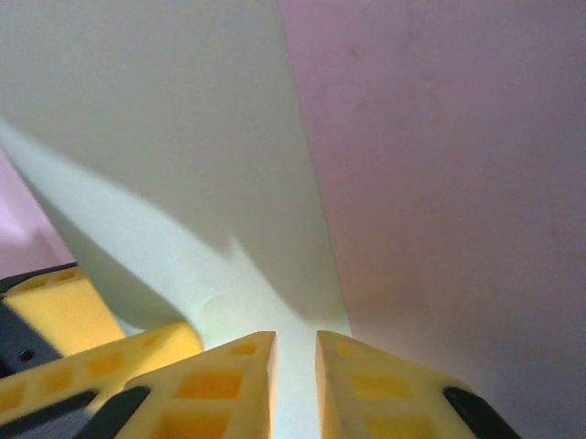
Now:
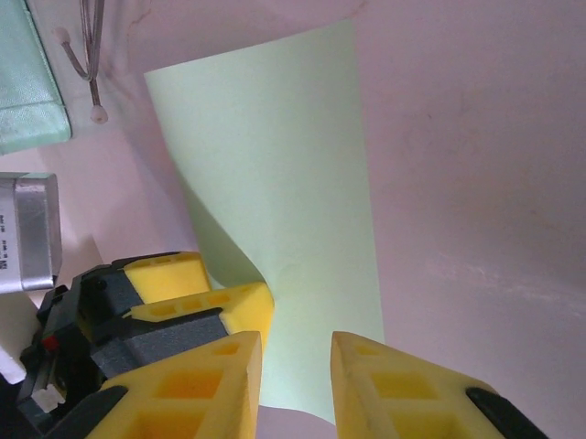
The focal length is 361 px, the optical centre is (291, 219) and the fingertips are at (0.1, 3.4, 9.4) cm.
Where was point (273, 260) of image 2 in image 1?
[192, 291]
